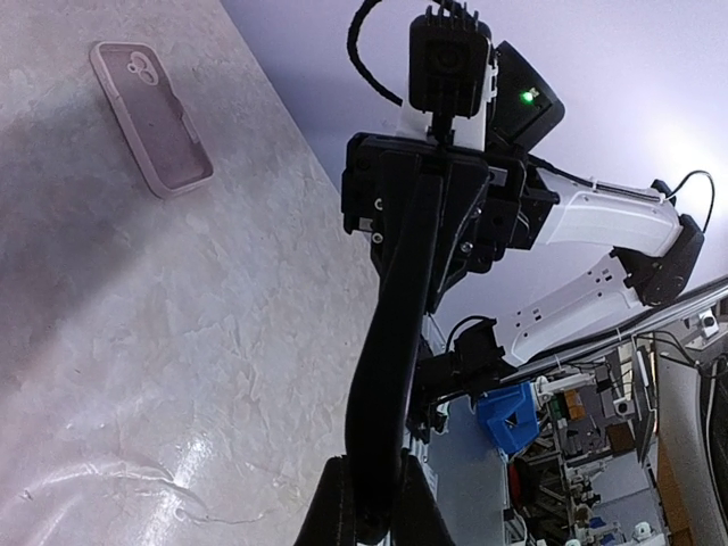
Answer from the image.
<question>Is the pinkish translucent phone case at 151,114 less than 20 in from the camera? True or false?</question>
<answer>true</answer>
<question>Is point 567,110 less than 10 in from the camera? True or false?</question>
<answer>false</answer>
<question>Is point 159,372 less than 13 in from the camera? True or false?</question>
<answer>true</answer>
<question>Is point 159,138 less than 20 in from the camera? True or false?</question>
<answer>true</answer>
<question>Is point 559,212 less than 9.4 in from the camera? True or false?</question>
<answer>false</answer>
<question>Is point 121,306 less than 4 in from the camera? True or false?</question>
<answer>false</answer>
